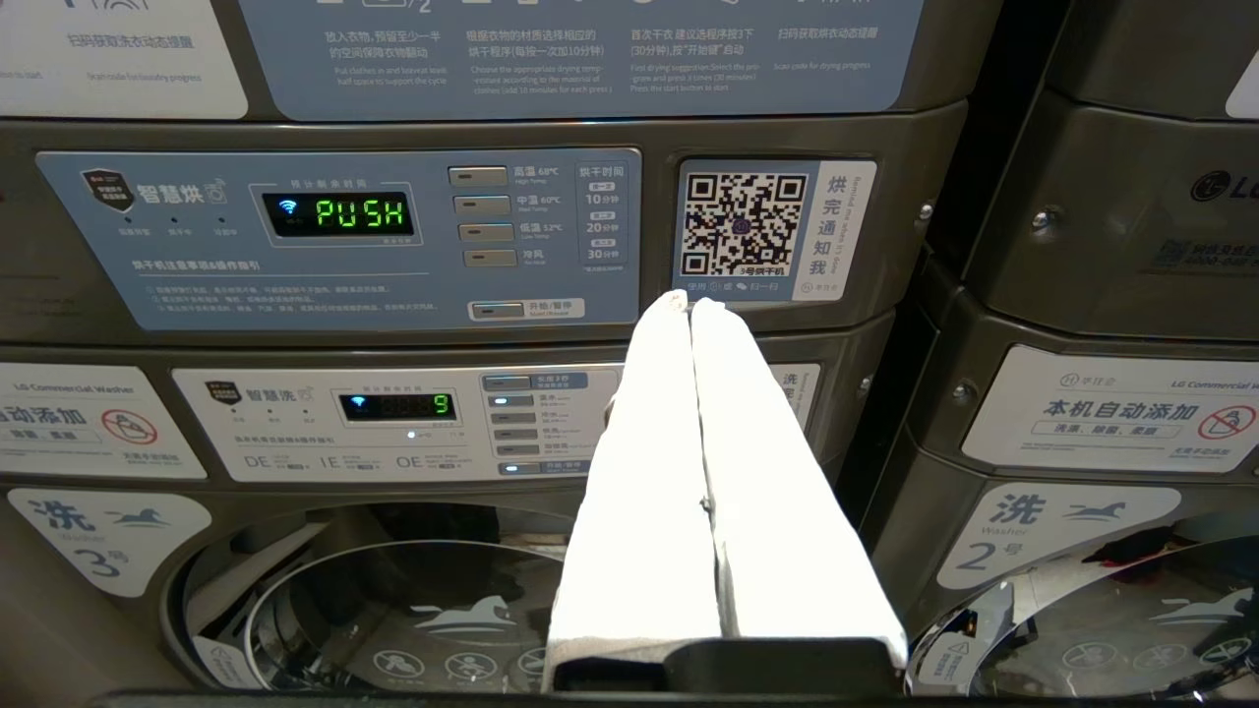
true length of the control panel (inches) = 11.4
